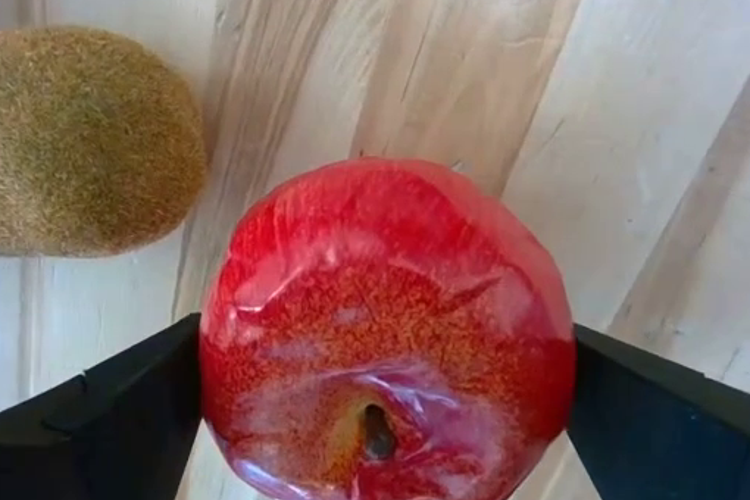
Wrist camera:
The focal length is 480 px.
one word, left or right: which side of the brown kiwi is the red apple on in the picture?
right
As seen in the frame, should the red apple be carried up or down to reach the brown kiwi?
up
